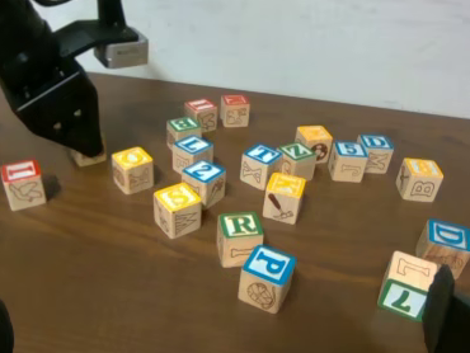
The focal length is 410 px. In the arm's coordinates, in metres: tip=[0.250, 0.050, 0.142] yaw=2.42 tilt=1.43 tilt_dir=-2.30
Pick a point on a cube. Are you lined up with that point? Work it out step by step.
Cube: at (264, 282)
Where the gripper would land if lowered straight down: below the picture
Offset right in the picture ≈ 0.036 m
Offset up in the picture ≈ 0.133 m
Picture right, in the arm's axes = (cos(yaw), sin(yaw)) = (cos(2.42), sin(2.42)) = (-0.751, 0.661)
Picture up, in the arm's axes = (-sin(yaw), cos(yaw)) = (-0.661, -0.751)
Move = offset right * picture right + offset up * picture up = 0.036 * (-0.751, 0.661) + 0.133 * (-0.661, -0.751) = (-0.115, -0.076) m
New position = tip + move = (0.250, 0.050) + (-0.115, -0.076) = (0.135, -0.026) m
Length of the move = sqrt((-0.115)^2 + (-0.076)^2) = 0.138 m
Lined up (within 0.02 m)? 0.138 >= 0.02, so no
